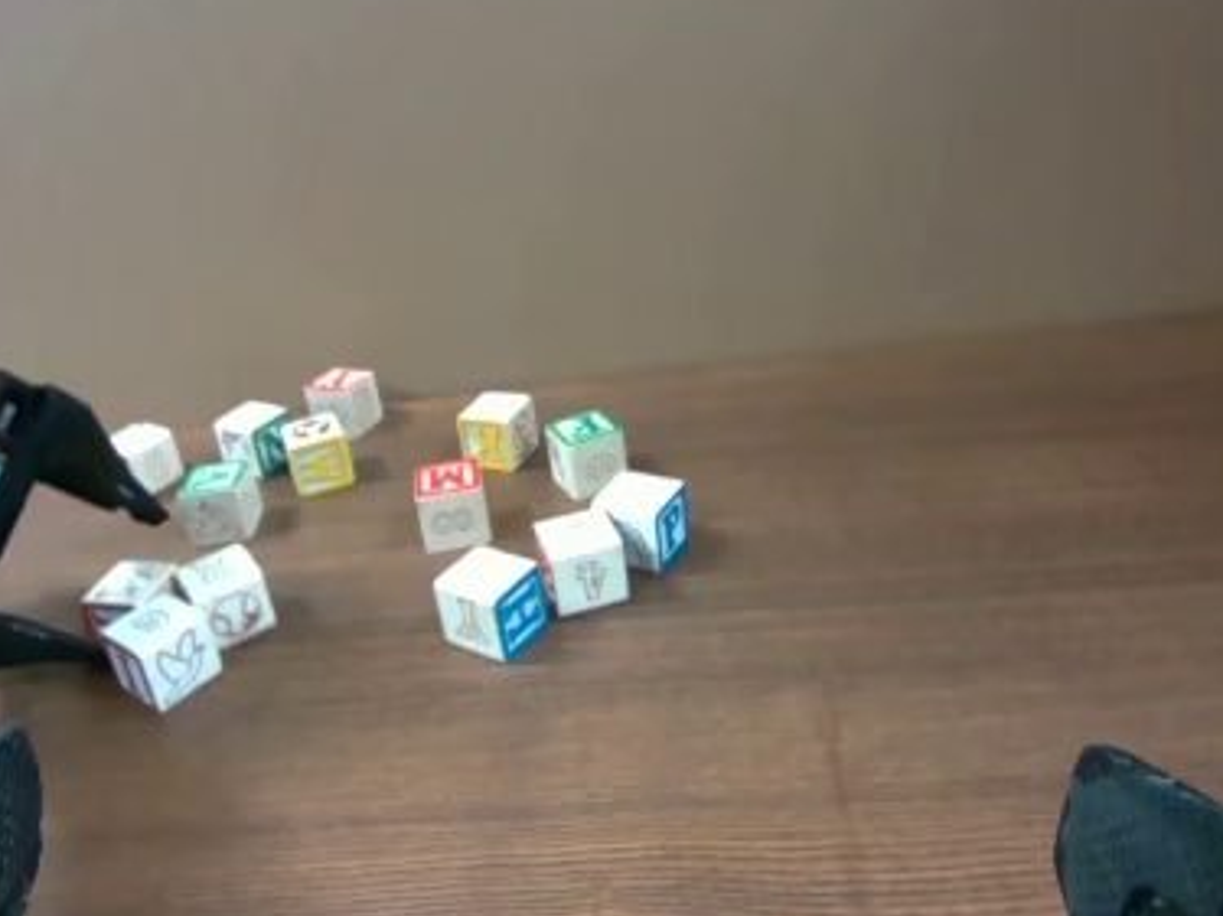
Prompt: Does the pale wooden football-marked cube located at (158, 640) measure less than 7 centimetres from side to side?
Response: Yes

